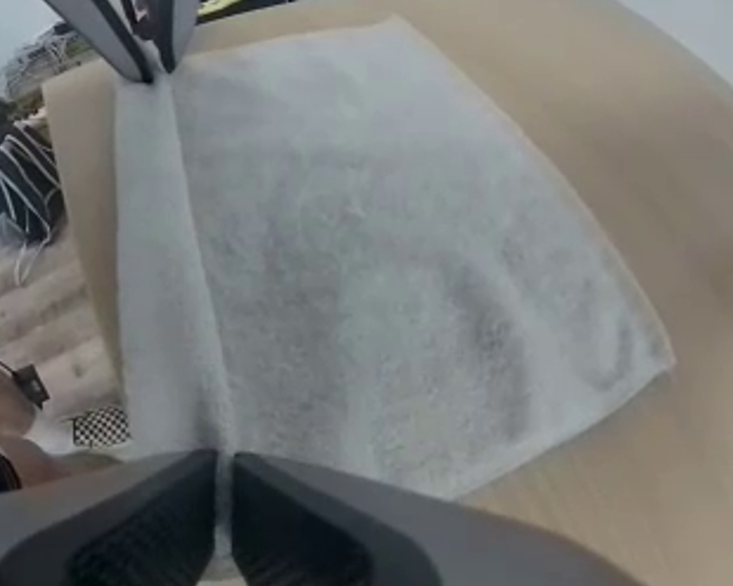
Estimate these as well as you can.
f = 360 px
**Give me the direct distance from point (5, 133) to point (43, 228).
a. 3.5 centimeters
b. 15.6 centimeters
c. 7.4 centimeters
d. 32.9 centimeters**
d. 32.9 centimeters

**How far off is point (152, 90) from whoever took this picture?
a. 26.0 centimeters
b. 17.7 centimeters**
b. 17.7 centimeters

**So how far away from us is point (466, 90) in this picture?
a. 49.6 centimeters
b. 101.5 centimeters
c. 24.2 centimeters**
c. 24.2 centimeters

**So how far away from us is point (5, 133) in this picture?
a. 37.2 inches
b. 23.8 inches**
b. 23.8 inches

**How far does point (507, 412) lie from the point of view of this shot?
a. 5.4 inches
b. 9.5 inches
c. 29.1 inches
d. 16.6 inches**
a. 5.4 inches

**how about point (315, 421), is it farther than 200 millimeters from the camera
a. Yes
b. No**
b. No

